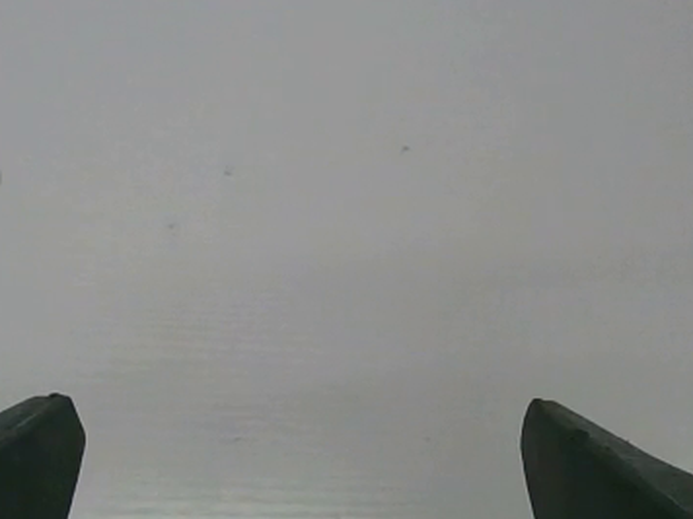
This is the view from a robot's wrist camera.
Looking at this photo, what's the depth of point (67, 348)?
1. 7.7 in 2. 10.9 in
2. 10.9 in
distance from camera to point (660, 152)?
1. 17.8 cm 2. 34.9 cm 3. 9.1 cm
2. 34.9 cm
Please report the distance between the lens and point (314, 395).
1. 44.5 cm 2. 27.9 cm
2. 27.9 cm
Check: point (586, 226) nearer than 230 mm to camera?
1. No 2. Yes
1. No
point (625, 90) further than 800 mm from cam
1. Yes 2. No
2. No
